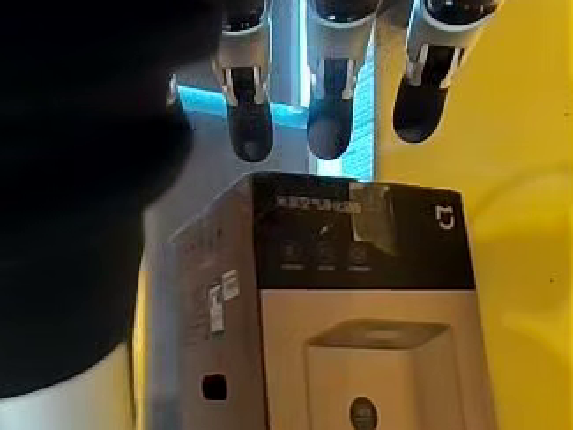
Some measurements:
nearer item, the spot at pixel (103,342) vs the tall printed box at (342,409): spot at pixel (103,342)
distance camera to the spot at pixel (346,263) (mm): 542
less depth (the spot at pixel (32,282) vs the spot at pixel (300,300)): spot at pixel (32,282)
